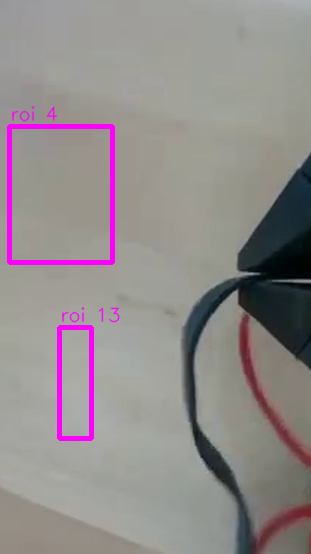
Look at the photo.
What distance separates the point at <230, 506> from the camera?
14.5 cm
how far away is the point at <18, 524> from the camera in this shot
15.5 cm
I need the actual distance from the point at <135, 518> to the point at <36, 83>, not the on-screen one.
15.7 cm
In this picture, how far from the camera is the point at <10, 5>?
19.6 cm
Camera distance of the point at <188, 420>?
15.3 cm
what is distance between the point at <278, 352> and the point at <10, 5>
16.4 cm
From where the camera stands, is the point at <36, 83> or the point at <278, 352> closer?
the point at <278, 352>
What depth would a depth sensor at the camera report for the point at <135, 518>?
14.9 cm
